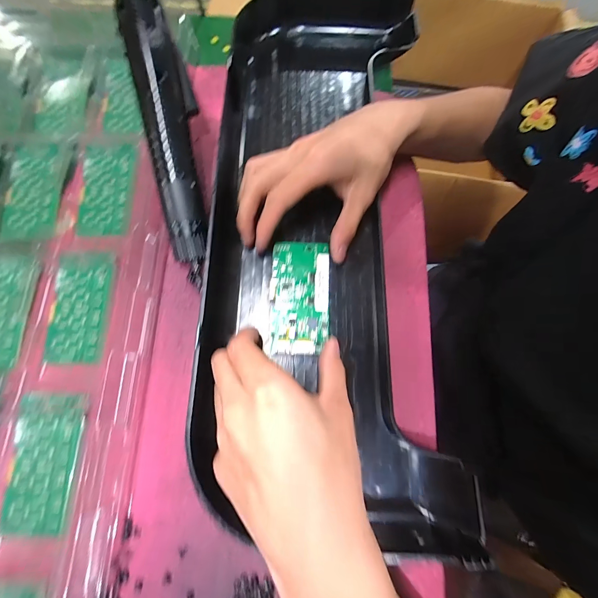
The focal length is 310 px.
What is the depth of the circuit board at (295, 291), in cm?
25.5
